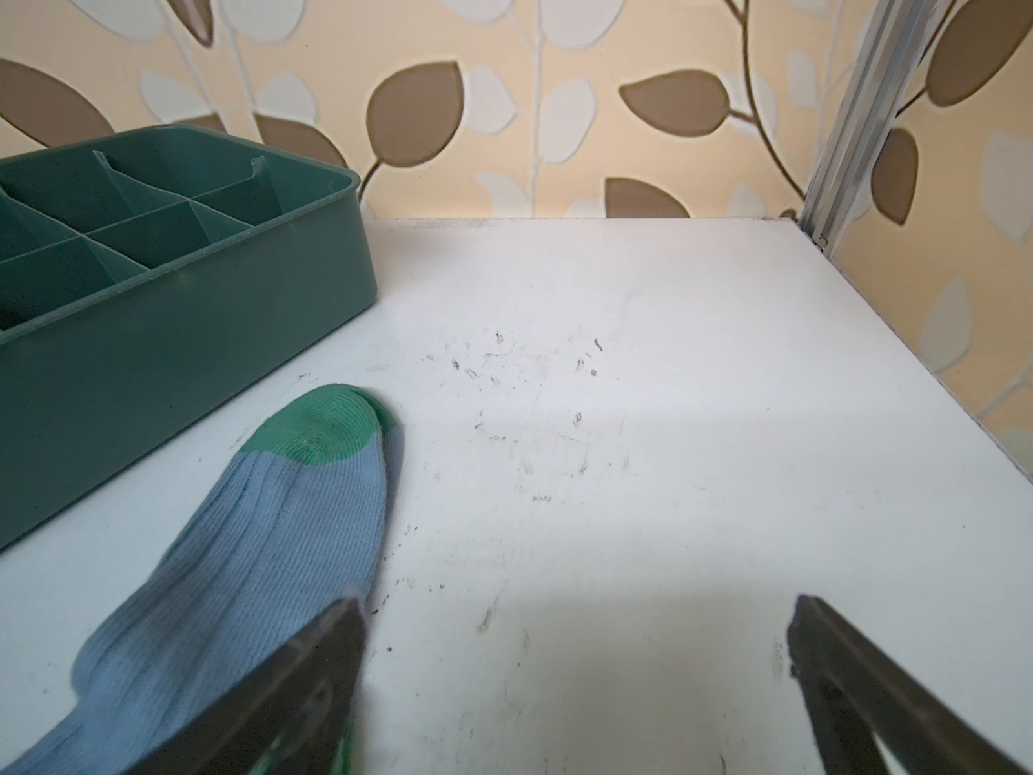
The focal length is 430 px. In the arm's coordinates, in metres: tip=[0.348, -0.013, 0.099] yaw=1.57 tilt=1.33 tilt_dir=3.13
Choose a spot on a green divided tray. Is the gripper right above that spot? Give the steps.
Green divided tray: at (197, 219)
Where the gripper would land: (561, 736)
Offset right in the image ≈ -0.261 m
Offset up in the image ≈ 0.262 m
Image right, in the arm's axes = (cos(yaw), sin(yaw)) = (cos(1.57), sin(1.57)) = (0.001, 1.000)
Image up, in the arm's axes = (-sin(yaw), cos(yaw)) = (-1.000, 0.001)
Move = offset right · image right + offset up · image up = -0.261 · (0.001, 1.000) + 0.262 · (-1.000, 0.001) = (-0.262, -0.261) m
Goal = tip + move = (0.348, -0.013) + (-0.262, -0.261) = (0.086, -0.274) m
Distance to move = √((-0.262)² + (-0.261)²) = 0.370 m
Lined up (within 0.02 m)? 0.370 ≥ 0.02, so no
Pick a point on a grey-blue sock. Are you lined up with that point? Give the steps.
Grey-blue sock: at (279, 542)
Where the gripper would land: (561, 736)
Offset right in the image ≈ -0.127 m
Offset up in the image ≈ 0.065 m
Image right, in the arm's axes = (cos(yaw), sin(yaw)) = (cos(1.57), sin(1.57)) = (0.001, 1.000)
Image up, in the arm's axes = (-sin(yaw), cos(yaw)) = (-1.000, 0.001)
Move = offset right · image right + offset up · image up = -0.127 · (0.001, 1.000) + 0.065 · (-1.000, 0.001) = (-0.065, -0.127) m
Goal = tip + move = (0.348, -0.013) + (-0.065, -0.127) = (0.283, -0.140) m
Distance to move = √((-0.065)² + (-0.127)²) = 0.143 m
Lined up (within 0.02 m)? 0.143 ≥ 0.02, so no
